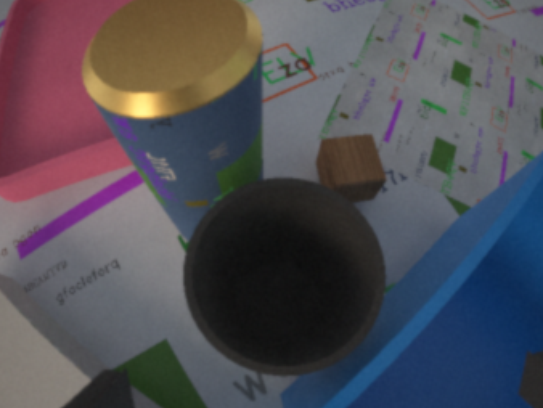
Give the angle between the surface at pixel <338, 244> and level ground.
86 degrees
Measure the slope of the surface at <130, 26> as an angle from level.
0 degrees
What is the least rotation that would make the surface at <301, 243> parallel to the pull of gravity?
6 degrees
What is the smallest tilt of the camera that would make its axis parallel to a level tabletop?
68 degrees
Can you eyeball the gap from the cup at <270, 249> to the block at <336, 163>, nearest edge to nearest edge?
35 millimeters
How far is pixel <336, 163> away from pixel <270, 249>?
58 millimeters
